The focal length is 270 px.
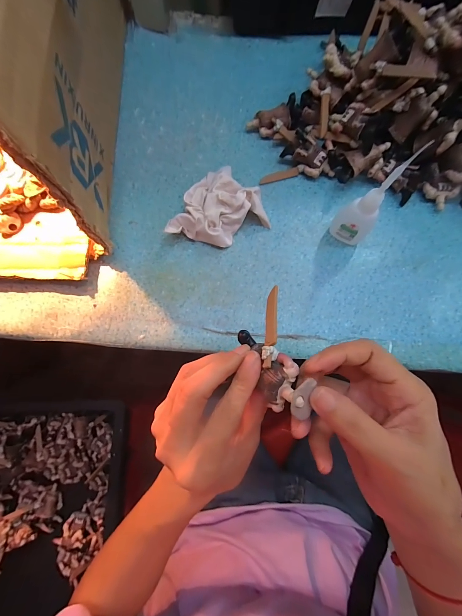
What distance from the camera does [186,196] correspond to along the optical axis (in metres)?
0.266

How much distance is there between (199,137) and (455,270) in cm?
31.0

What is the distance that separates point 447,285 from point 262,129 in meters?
0.256

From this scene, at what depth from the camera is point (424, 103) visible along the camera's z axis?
249 millimetres

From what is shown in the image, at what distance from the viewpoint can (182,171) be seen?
11.78 inches

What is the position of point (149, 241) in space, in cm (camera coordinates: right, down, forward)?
(-8.4, -6.9, 27.9)

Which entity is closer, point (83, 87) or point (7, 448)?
point (83, 87)

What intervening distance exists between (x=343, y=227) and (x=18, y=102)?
10.11 inches

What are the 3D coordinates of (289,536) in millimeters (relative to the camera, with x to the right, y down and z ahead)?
(76, 294, 345)

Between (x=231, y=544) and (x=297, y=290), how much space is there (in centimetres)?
34.2

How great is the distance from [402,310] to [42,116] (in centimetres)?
32.6

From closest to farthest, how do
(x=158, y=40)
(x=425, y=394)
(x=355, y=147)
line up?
1. (x=425, y=394)
2. (x=355, y=147)
3. (x=158, y=40)

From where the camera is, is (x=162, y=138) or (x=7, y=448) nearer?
(x=162, y=138)

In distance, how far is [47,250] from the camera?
265 mm

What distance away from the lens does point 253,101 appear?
32.1cm

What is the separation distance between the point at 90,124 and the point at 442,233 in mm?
364

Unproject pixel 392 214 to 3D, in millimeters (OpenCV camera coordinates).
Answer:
(175, -101, 291)

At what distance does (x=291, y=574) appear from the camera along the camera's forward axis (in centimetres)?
31.2

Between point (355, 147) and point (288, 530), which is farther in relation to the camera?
point (288, 530)

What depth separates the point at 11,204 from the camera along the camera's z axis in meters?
0.258

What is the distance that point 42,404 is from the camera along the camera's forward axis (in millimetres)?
753

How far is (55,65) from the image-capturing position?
0.183m

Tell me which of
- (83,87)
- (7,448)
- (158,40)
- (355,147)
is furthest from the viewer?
(7,448)
